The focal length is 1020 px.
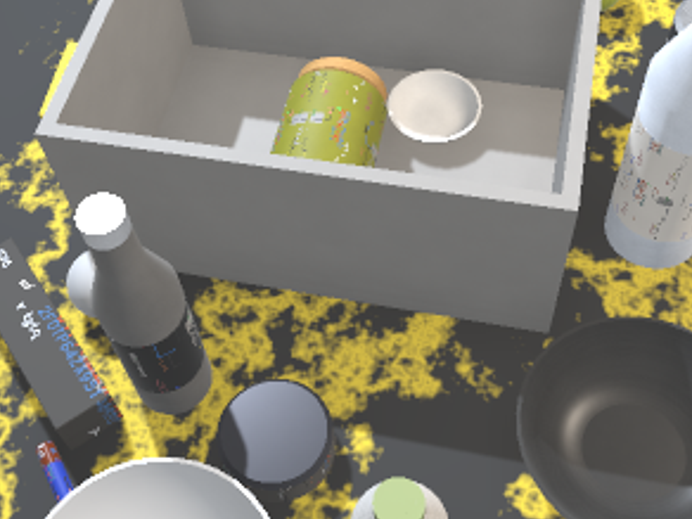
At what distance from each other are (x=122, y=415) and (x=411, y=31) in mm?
415

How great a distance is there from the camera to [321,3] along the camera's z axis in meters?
0.897

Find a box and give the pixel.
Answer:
[41, 344]

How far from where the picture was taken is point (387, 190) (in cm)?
68.4

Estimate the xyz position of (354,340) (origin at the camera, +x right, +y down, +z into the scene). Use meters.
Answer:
(0.006, 0.063, 0.809)

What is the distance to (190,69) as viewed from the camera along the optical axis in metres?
0.965

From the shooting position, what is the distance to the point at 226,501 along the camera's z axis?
0.703 m

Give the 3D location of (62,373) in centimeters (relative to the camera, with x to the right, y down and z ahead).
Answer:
(-21.1, 8.5, 75.9)

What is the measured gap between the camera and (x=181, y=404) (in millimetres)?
771

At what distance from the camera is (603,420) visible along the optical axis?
2.491 feet

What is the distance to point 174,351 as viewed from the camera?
0.708 meters

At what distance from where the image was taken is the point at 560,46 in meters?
0.881
